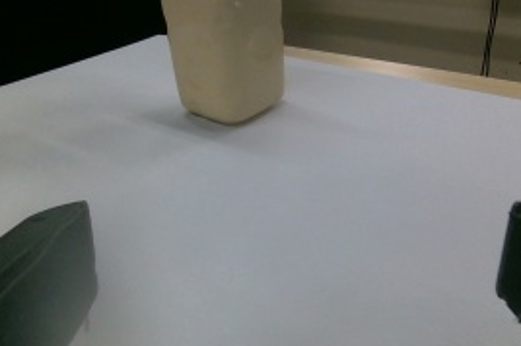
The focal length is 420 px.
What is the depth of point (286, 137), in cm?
35.1
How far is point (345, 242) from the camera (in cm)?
23.9
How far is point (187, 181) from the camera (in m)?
0.31
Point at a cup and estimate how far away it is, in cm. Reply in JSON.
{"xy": [226, 35], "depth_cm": 32.7}
